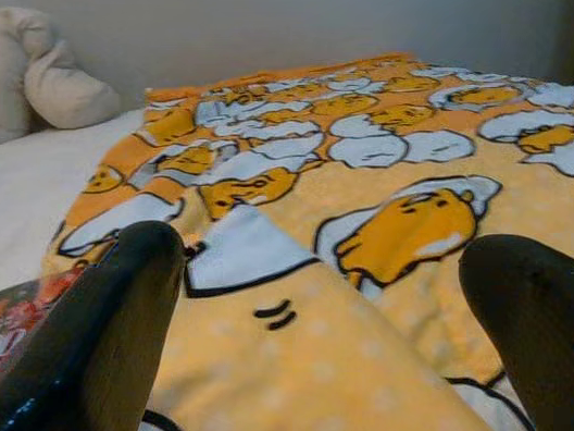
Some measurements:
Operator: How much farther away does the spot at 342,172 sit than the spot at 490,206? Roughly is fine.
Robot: Looks like 0.14 m.
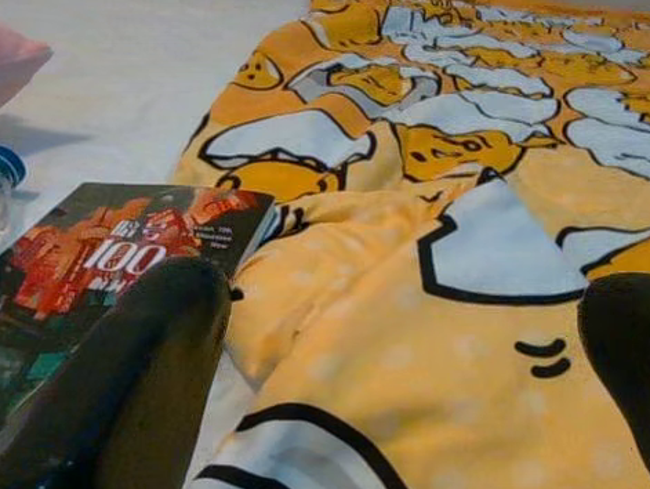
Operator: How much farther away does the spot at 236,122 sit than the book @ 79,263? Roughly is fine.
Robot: Looks like 0.18 m.
